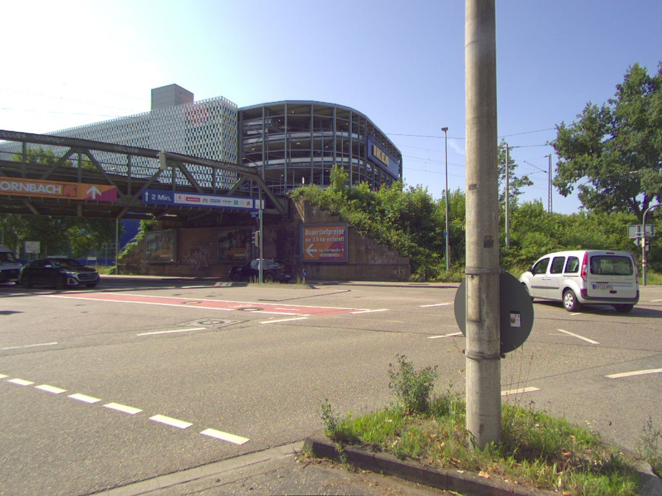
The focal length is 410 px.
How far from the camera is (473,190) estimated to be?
2.84m

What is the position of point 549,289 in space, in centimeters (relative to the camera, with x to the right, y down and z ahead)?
(701, 128, 1336)

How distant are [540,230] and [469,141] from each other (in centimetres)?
3887

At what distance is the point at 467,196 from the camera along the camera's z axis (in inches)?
113

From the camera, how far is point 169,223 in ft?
125

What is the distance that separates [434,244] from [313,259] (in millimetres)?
9188

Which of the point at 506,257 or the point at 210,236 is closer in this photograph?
the point at 506,257

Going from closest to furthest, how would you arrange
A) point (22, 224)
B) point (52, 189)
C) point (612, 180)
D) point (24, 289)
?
point (24, 289)
point (52, 189)
point (612, 180)
point (22, 224)

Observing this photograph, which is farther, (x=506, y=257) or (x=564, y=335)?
(x=506, y=257)

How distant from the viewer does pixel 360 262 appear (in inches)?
1174

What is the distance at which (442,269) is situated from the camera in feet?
93.2

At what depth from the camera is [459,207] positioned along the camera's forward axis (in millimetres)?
2931

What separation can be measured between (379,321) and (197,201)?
73.4 feet

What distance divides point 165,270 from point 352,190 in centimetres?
1852

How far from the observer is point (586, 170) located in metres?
42.5

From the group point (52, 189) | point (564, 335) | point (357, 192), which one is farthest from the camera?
point (357, 192)

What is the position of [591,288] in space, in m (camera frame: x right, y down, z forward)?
(7.27, 1.08, 11.62)

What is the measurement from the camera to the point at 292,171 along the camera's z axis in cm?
7740

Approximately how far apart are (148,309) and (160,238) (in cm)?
2591

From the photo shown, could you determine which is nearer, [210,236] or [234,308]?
[234,308]

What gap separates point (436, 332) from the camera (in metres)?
8.88

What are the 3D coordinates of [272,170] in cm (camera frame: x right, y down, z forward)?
(-1095, -1380, 7534)

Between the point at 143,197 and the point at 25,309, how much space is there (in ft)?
48.6
